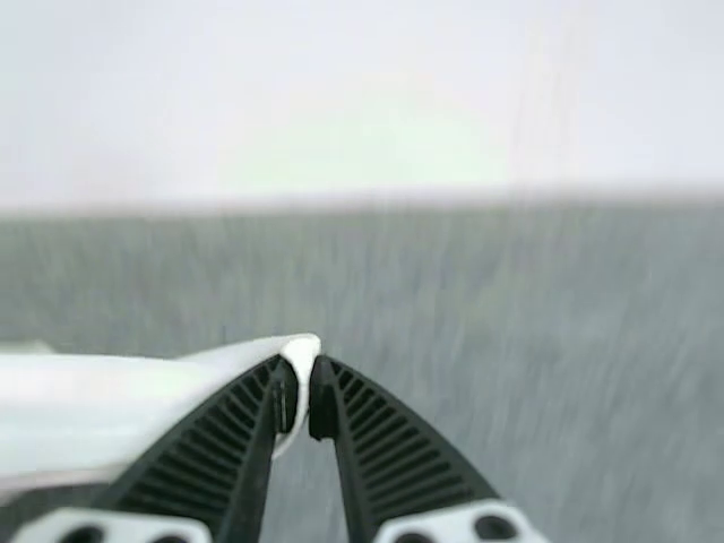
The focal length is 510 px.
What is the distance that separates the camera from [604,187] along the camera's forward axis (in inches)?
17.55

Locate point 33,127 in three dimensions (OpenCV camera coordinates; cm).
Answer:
(-24.1, -10.5, 38.8)

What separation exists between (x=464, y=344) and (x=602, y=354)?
0.089 m

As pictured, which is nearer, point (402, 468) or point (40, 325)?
point (402, 468)

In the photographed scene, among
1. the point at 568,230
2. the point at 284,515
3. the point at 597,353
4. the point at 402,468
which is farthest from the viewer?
the point at 568,230

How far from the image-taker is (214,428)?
0.098m

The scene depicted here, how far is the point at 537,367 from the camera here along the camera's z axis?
33.0 cm

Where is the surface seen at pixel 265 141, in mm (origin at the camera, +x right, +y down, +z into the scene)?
(-69, -97, 400)

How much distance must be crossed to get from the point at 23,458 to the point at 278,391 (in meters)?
0.080

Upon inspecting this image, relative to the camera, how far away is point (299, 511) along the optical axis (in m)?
0.257

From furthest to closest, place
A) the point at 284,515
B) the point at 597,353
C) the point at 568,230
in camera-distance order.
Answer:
the point at 568,230, the point at 597,353, the point at 284,515

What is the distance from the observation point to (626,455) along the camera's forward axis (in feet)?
0.938

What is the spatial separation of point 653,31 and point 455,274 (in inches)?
8.77

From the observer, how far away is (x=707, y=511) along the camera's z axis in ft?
0.876

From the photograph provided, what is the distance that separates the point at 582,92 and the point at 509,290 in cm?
16.2

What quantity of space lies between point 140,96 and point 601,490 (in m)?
0.388

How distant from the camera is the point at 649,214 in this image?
1.489 feet

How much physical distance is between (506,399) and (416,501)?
0.248 metres

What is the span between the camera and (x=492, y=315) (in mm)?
363

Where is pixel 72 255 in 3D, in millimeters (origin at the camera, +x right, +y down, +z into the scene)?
(-216, -9, 398)

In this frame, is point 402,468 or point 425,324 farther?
point 425,324

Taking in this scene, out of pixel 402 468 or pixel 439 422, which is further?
pixel 439 422

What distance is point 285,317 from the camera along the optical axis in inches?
13.93
